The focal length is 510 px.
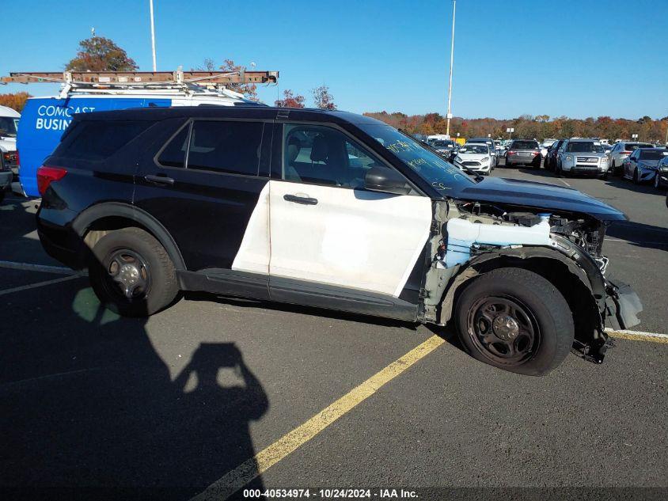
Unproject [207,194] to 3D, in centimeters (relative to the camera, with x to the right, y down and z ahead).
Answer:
(-104, -46, 420)

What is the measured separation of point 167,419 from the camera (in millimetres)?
3136

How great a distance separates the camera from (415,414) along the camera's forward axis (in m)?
3.25

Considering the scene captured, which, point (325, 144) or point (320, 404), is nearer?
point (320, 404)

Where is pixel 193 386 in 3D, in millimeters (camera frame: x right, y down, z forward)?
(-972, 942, 3538)

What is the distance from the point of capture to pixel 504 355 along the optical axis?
149 inches

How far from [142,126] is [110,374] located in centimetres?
223

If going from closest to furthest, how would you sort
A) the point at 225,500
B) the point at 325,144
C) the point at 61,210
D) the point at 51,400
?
the point at 225,500, the point at 51,400, the point at 325,144, the point at 61,210

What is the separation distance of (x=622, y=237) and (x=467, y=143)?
18.3 meters

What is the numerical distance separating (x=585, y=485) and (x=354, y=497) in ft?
3.91

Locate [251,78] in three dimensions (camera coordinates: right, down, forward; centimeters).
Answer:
(-157, -326, 970)

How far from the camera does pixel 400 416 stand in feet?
10.6

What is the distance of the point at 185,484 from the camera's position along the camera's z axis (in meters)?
2.58

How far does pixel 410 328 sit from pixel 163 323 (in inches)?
87.9

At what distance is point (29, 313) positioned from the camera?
4.83 metres

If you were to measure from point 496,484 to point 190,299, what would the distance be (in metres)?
3.60

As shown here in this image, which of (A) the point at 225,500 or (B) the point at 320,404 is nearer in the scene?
(A) the point at 225,500

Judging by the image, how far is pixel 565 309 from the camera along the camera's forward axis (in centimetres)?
355

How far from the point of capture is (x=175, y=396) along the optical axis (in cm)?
340

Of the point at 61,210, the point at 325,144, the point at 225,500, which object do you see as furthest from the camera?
the point at 61,210

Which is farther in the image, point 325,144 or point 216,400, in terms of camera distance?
point 325,144

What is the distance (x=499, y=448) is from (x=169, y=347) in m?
2.59

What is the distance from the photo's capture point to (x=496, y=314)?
3745 millimetres
